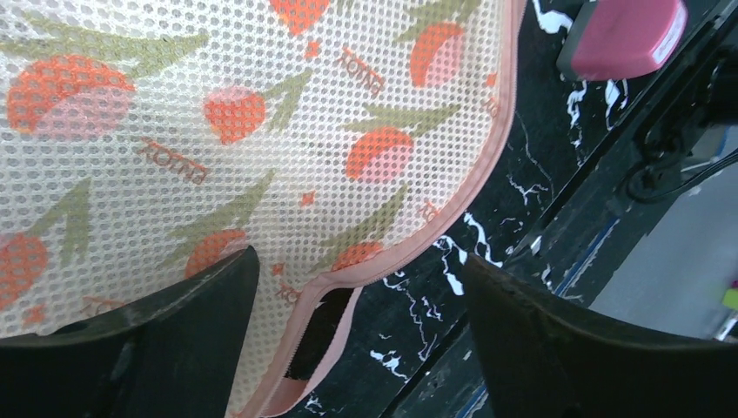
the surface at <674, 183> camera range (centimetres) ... 34.2
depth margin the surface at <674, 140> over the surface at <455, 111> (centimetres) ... 16.2
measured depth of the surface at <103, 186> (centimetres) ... 11.1
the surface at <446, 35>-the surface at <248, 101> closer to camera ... surface at <248, 101>
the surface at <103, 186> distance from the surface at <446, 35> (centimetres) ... 13.2
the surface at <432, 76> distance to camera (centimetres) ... 15.1
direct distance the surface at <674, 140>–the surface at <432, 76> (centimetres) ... 29.4
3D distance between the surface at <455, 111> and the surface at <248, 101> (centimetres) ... 8.4
